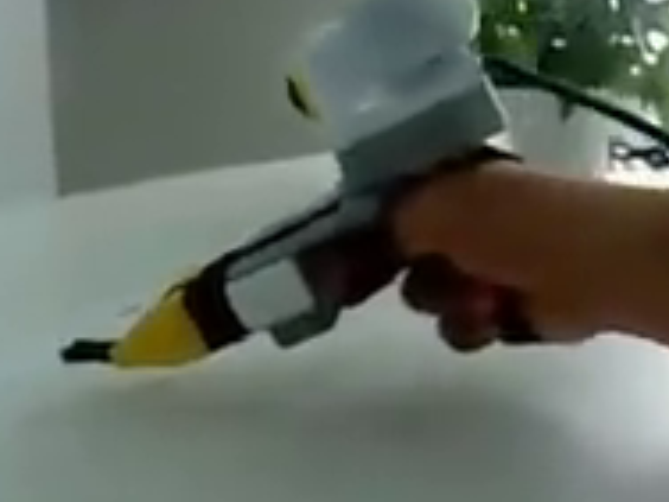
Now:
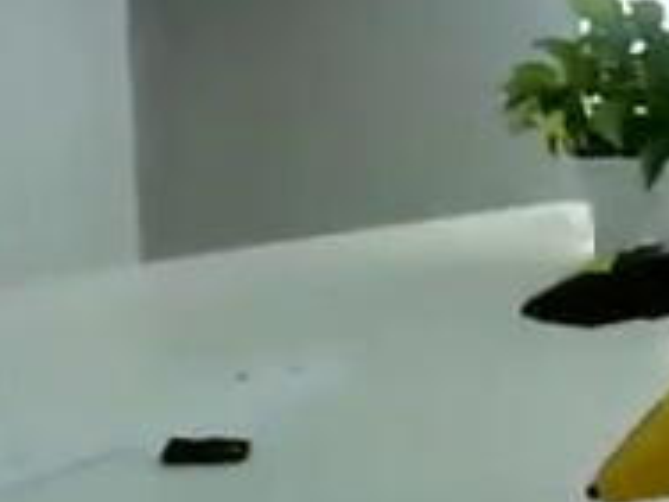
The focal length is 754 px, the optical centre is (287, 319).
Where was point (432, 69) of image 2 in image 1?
[352, 2]
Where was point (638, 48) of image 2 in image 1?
out of view
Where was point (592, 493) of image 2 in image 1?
moved
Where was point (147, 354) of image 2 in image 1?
[55, 288]
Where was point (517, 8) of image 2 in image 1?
out of view
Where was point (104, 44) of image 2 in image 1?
out of view
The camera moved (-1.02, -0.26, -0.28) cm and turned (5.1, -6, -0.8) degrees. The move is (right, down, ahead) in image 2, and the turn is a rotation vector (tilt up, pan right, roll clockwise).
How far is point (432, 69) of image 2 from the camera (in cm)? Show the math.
Same point in image 1: (352, 2)
Lens distortion: too large to triangulate
Depth by eye ≈ 255.8 cm
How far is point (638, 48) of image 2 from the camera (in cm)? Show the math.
Same point in image 1: out of view, so can't triangulate
Depth by eye ≈ 81.5 cm
